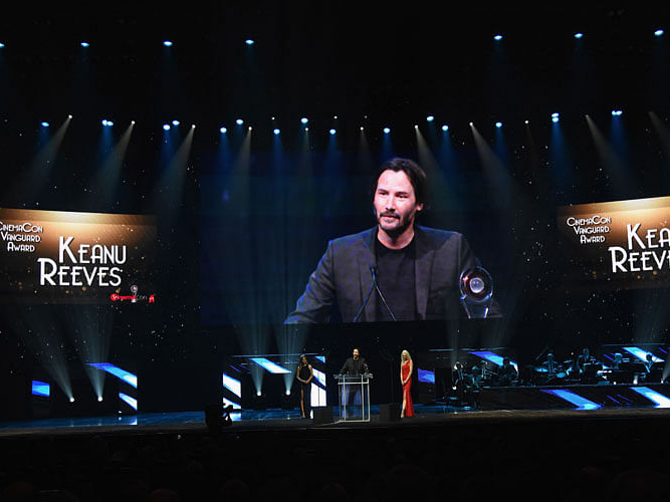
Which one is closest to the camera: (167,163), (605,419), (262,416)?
(605,419)

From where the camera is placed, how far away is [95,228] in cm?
1614

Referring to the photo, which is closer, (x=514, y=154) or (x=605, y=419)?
(x=605, y=419)

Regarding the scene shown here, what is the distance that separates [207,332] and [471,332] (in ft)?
21.4

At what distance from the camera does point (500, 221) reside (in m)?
16.4

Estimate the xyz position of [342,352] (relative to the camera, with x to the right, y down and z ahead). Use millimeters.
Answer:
(175, 2520, 16596)

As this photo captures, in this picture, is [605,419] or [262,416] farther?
[262,416]

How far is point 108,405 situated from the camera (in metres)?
16.2

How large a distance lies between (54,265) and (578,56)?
1232 cm

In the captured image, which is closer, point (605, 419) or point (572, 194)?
point (605, 419)

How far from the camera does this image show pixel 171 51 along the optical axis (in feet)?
42.6

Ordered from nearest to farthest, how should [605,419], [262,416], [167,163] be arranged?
[605,419]
[262,416]
[167,163]

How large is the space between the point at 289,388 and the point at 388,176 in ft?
18.7

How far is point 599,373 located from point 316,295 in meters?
6.50

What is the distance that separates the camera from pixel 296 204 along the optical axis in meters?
16.6

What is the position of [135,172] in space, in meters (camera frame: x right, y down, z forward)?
(-4.99, -1.97, 16.92)

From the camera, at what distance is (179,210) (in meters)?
17.0

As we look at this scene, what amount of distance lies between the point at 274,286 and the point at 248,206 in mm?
2116

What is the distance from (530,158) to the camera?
16.7 metres

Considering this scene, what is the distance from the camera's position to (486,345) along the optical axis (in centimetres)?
1640

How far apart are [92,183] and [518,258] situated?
34.7ft

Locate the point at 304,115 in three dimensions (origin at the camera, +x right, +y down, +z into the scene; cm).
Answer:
(-71, -321, 1596)

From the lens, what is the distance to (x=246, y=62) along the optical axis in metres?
13.5
